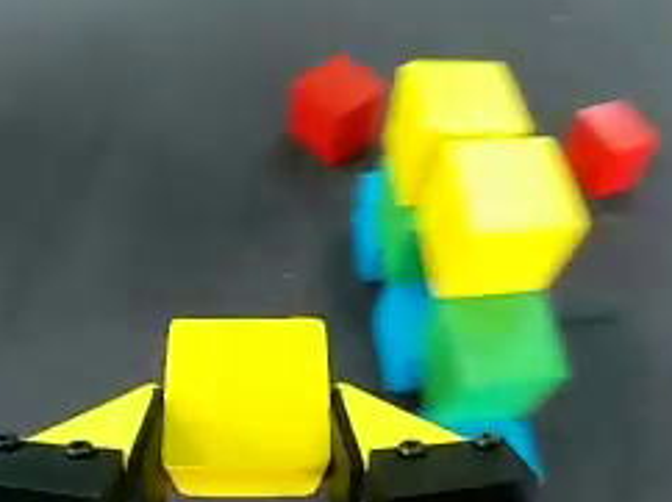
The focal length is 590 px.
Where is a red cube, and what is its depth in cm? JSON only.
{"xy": [340, 95], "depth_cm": 24.6}
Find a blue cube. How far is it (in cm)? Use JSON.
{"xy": [401, 312], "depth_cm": 17.9}
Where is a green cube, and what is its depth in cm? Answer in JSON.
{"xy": [501, 364], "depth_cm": 13.3}
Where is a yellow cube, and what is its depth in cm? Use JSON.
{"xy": [501, 214], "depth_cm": 12.6}
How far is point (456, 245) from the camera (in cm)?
13.3
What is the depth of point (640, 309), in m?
0.20
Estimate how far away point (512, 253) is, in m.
0.13
